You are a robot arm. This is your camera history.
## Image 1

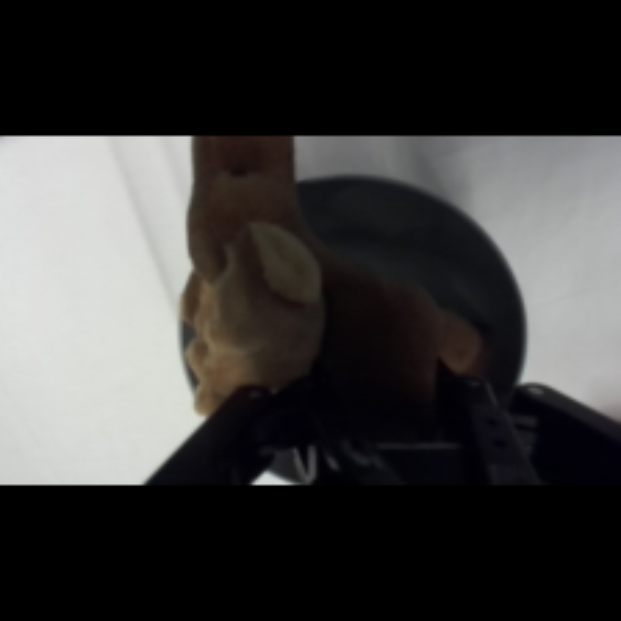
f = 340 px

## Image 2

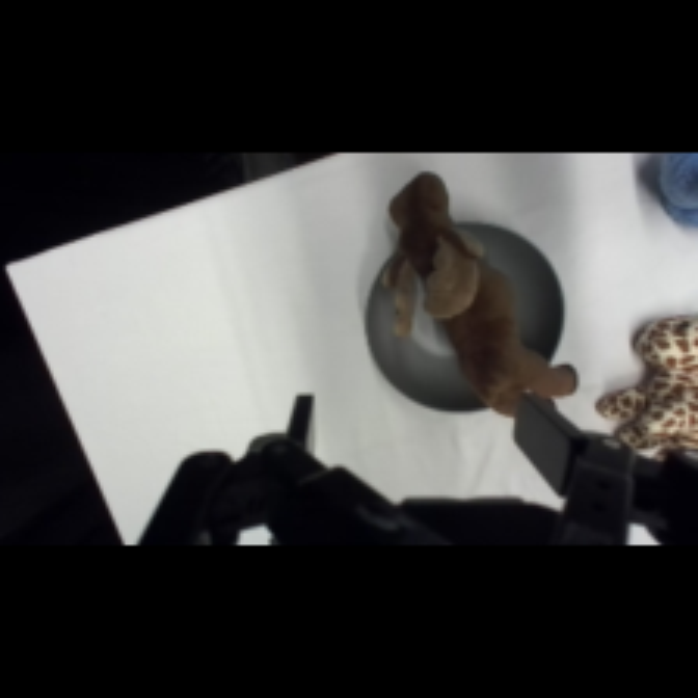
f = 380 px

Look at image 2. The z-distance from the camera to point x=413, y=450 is 17.3 inches.
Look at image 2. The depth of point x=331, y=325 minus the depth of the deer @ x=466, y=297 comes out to 5.7 inches.
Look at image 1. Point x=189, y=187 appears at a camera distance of 8.7 inches.
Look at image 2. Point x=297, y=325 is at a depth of 16.7 inches.
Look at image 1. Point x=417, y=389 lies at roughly 4.4 inches from the camera.
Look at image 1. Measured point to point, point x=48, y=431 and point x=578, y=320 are 16.4 inches apart.
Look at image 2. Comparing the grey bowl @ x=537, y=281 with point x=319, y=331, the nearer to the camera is the grey bowl @ x=537, y=281.
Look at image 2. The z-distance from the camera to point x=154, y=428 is 18.7 inches.
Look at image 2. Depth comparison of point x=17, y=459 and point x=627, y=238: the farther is point x=17, y=459.
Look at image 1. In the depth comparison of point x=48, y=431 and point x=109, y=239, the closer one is point x=109, y=239.
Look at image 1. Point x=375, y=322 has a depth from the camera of 4.5 inches.
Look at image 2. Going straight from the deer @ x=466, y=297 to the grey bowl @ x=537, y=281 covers 4.5 inches.
